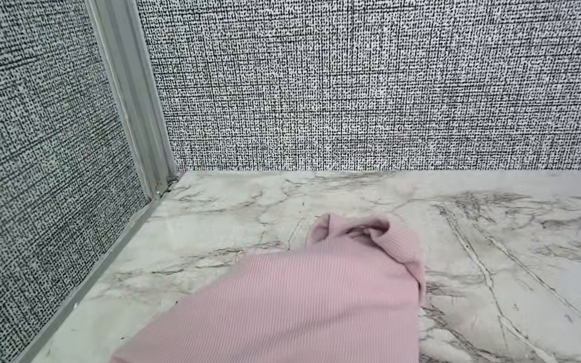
Looking at this photo, what's the depth of the spot at pixel 67,159? A rough figure will do. -> 39 centimetres
Looking from the camera, how much further away is the spot at pixel 237,7 than the spot at pixel 388,231? A rough figure will do. -> 24 centimetres
Tell me how far into the scene the spot at pixel 425,185 sits, measured from the camera. A rough figure will do. -> 43 centimetres
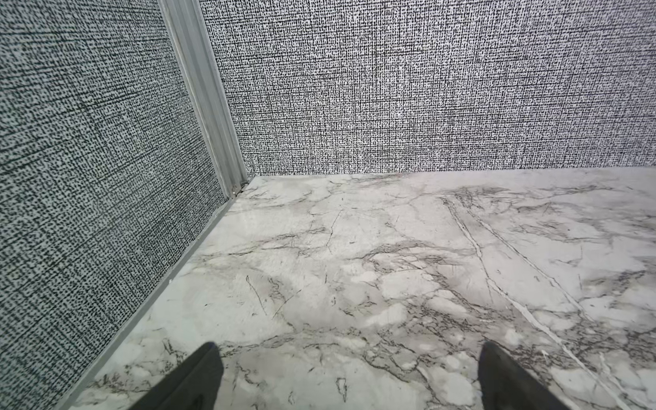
Looking at this photo, what's the depth of the spot at pixel 369,328? A rough figure will do. -> 23 centimetres
Tell me how far into the scene the spot at pixel 88,260 sits, measured from the camera. A rough figure will do. -> 30 centimetres
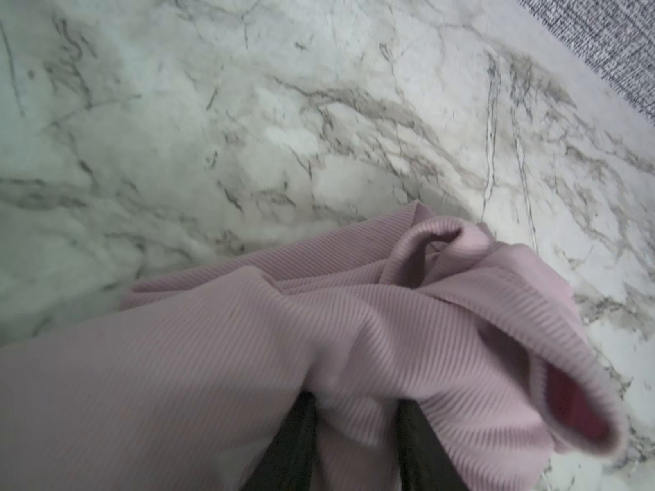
Looking at this photo, what's the depth of the spot at pixel 149,55? A rough figure will do. -> 14 centimetres
Tell me how far into the scene the spot at pixel 542,41 sits, measured from the camera. A rough figure will do. -> 24 centimetres
